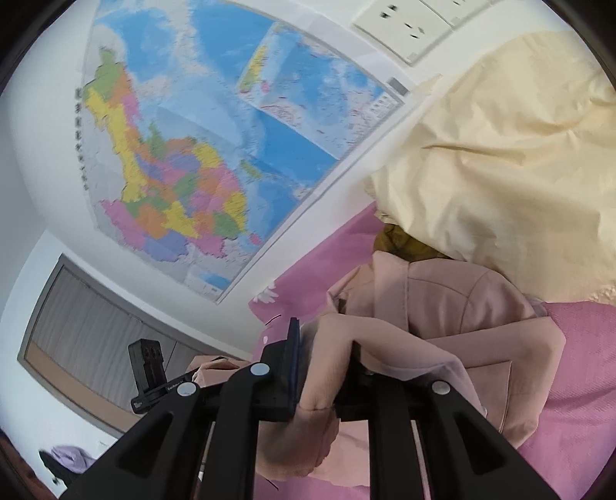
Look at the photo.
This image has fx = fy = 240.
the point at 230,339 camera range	135.1 cm
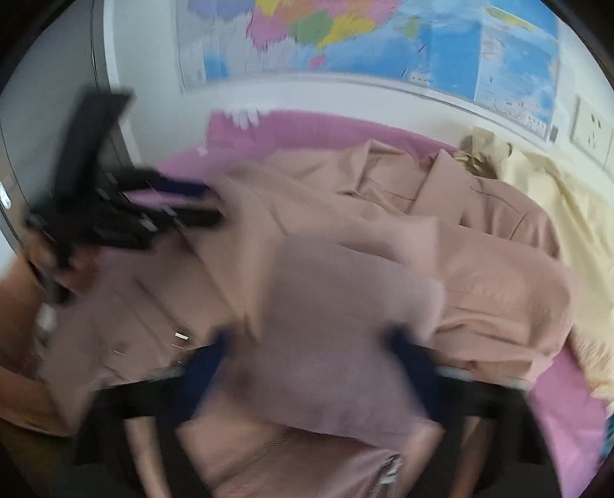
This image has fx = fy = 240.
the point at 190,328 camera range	16.4 cm
